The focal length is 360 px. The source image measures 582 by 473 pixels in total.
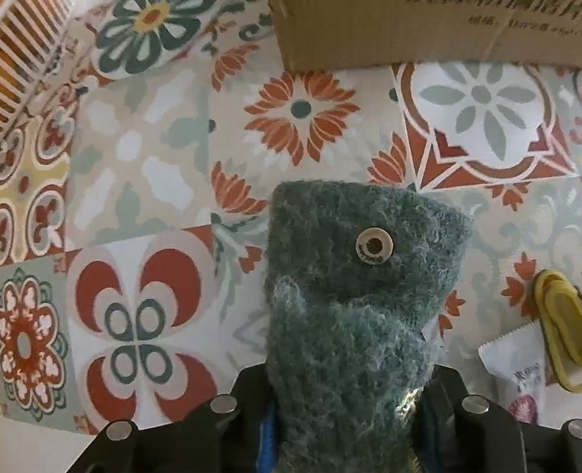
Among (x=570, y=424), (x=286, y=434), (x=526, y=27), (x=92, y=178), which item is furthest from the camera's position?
(x=92, y=178)

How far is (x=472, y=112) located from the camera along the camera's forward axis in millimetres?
153

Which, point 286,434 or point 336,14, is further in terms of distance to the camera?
point 336,14

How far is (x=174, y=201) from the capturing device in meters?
0.165

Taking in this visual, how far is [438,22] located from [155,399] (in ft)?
0.698

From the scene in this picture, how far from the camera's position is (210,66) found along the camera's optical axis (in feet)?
0.582

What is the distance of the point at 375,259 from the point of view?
10.0 centimetres

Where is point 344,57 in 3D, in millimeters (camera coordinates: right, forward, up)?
(22, 152, 84)

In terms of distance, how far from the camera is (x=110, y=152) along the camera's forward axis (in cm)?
17.7

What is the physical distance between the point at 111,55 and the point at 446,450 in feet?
0.852

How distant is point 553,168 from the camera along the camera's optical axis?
0.142 meters

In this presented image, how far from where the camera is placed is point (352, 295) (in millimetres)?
100

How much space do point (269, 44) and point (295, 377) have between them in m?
0.166

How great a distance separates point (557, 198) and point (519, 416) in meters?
0.105

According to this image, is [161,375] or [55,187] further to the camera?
[55,187]

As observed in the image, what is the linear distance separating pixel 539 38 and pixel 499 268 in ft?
0.388

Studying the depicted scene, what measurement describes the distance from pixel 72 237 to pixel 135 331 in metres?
0.066

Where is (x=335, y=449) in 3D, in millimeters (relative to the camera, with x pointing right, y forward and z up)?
(9, 74, -50)

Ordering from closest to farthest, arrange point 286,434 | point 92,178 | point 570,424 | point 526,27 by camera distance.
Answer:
point 570,424
point 286,434
point 526,27
point 92,178

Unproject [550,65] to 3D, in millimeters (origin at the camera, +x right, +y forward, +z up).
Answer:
(142, 147, 101)

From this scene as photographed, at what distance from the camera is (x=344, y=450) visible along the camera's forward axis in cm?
7.3

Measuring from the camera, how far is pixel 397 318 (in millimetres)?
87
